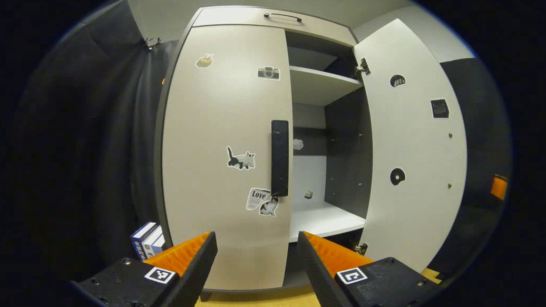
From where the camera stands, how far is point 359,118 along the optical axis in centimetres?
44.3

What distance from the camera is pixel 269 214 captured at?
0.306m

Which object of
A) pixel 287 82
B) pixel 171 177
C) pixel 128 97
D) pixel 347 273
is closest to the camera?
pixel 347 273

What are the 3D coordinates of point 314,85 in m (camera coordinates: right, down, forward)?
(0.126, -0.228, 0.453)

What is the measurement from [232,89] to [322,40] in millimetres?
351

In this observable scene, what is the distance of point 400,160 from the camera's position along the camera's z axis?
0.951 feet

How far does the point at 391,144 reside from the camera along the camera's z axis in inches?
12.50

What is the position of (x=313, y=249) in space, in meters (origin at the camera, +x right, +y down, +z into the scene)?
(0.033, 0.082, 0.106)

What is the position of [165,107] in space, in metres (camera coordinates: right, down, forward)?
(-0.201, -0.103, 0.261)

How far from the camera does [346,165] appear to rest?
1.727ft

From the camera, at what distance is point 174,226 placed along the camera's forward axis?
261 mm

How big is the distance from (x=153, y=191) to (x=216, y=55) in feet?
2.342

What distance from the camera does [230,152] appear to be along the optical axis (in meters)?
0.292

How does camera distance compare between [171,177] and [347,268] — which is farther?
[171,177]

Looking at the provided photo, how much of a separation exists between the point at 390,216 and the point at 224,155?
1.298 ft

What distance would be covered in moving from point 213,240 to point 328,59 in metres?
0.670

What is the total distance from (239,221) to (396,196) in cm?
34.3

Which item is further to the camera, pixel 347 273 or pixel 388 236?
pixel 388 236

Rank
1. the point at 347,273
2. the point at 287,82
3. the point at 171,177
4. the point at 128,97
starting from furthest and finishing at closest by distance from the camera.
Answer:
the point at 128,97, the point at 287,82, the point at 171,177, the point at 347,273

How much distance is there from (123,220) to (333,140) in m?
0.974

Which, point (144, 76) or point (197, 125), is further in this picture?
point (144, 76)

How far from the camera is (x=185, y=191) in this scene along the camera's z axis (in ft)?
0.887

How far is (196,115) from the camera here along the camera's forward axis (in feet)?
0.911
